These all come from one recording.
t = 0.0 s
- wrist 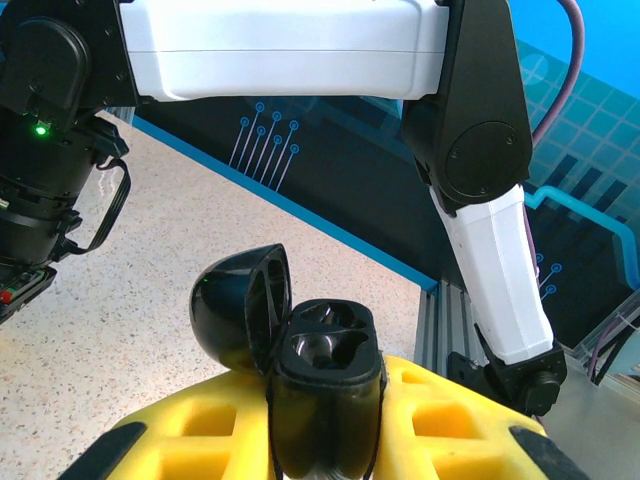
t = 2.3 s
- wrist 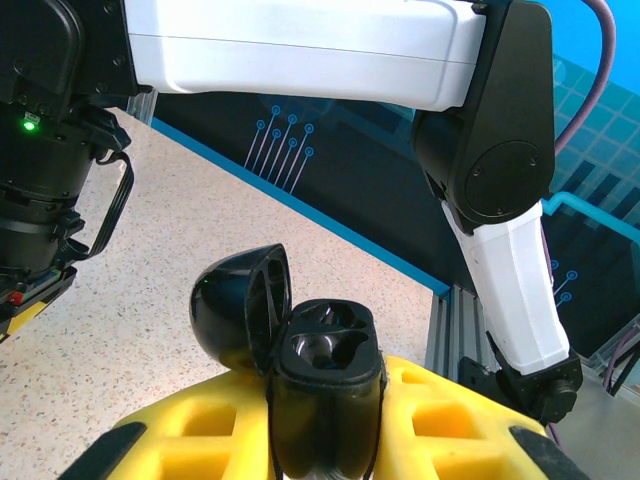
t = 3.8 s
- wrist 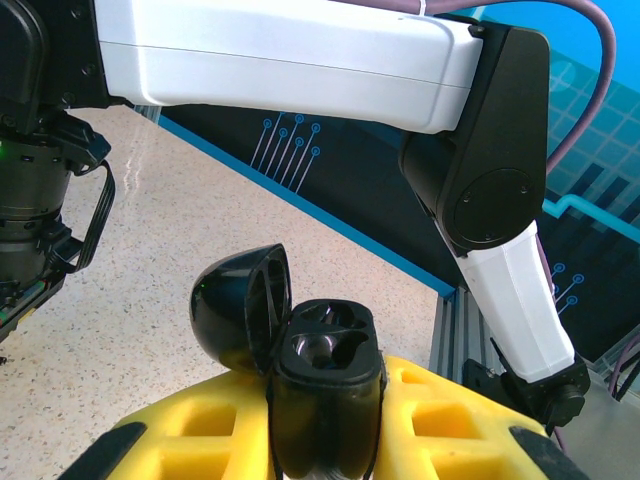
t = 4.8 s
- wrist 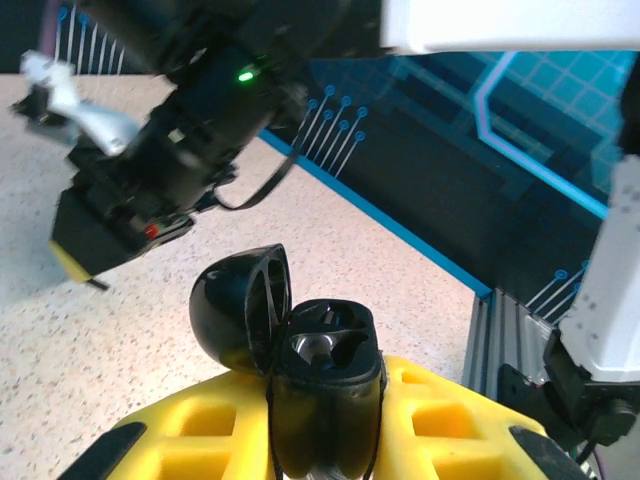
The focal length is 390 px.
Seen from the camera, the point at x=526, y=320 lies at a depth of 667 mm.
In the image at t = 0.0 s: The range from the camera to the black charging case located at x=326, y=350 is 78 mm.
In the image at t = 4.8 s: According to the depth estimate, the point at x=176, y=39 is 212 mm from the camera.
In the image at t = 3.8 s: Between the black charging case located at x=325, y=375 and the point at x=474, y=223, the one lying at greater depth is the point at x=474, y=223.
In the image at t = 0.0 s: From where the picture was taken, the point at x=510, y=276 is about 324 mm away.
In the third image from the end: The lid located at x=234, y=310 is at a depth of 69 mm.
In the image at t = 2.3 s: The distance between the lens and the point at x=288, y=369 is 67 mm.
